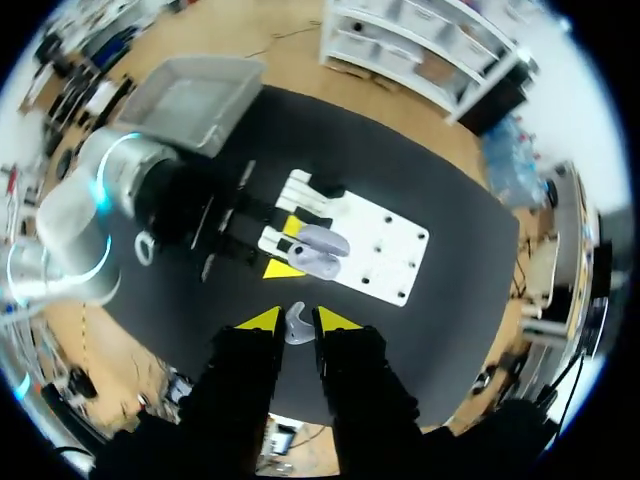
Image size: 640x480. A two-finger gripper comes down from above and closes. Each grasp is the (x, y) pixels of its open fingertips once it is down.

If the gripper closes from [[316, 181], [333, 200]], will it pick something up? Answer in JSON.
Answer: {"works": false, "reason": "too_narrow"}

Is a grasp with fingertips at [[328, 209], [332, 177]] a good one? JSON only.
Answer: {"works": true}

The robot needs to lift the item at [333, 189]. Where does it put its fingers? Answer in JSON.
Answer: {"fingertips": [[320, 202], [328, 179]]}

